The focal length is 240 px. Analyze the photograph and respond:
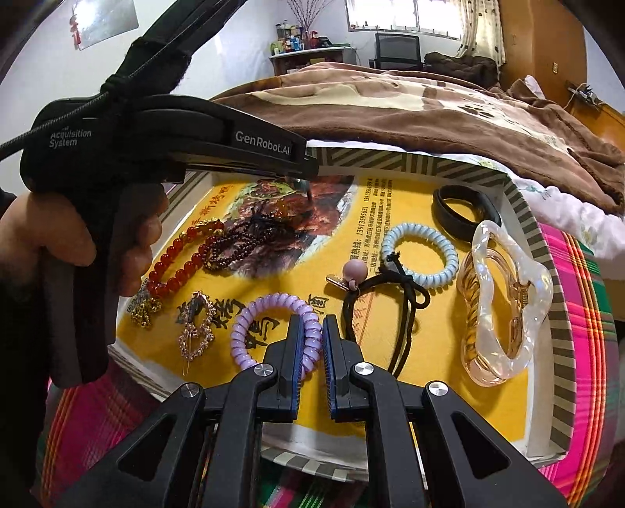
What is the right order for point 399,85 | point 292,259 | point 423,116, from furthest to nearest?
point 399,85 → point 423,116 → point 292,259

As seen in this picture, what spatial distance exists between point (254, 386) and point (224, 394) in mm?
11

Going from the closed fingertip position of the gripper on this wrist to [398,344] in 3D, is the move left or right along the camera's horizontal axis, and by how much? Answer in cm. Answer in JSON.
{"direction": "right", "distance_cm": 4.6}

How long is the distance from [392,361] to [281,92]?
763 mm

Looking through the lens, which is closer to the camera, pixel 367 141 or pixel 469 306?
pixel 469 306

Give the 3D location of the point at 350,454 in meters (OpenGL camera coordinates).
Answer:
(0.019, -0.091, -0.086)

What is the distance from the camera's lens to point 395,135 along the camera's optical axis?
0.39 m

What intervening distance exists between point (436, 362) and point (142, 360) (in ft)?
0.62

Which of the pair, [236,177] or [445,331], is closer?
[445,331]

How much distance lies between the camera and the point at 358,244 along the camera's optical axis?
167 mm

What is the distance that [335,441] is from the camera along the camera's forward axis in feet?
0.30

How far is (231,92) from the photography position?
2.189ft

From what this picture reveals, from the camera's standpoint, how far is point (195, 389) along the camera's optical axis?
0.06 metres

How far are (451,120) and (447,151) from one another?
233mm

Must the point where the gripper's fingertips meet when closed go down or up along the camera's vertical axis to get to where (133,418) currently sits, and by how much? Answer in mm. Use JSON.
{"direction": "down", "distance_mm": 69}

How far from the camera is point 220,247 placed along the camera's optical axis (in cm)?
18.2

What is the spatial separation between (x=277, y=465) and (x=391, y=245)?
0.14 metres

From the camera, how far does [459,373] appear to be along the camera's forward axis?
100 millimetres

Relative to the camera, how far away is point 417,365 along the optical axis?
0.357 feet

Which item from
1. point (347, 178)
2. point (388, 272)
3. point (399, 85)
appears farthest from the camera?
point (399, 85)

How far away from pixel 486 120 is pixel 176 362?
869 mm

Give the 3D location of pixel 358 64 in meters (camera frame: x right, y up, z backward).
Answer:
(0.432, 1.790, -1.599)

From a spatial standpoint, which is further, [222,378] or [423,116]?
[423,116]

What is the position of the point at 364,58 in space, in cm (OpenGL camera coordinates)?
(50.5, 189.1, -159.3)

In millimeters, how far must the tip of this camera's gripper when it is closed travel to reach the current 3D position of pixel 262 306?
32

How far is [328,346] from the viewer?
0.296ft

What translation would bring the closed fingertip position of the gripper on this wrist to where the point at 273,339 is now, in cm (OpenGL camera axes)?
(-2.2, -0.7, -0.1)
